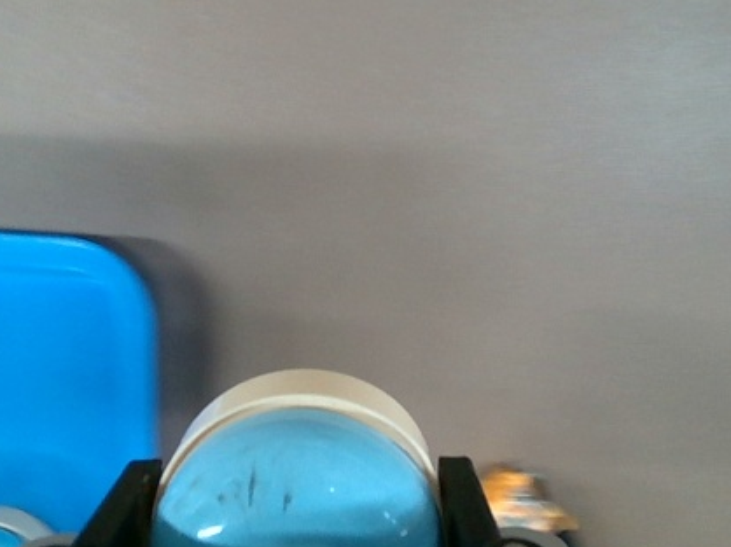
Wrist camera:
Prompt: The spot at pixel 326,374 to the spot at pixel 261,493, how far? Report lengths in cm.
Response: 3.5

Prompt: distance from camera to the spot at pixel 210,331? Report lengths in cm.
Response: 31.6

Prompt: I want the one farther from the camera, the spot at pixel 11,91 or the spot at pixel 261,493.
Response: spot at pixel 11,91

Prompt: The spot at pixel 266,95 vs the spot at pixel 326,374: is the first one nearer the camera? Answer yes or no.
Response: No.

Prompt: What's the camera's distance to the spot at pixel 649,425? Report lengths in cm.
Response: 30.3

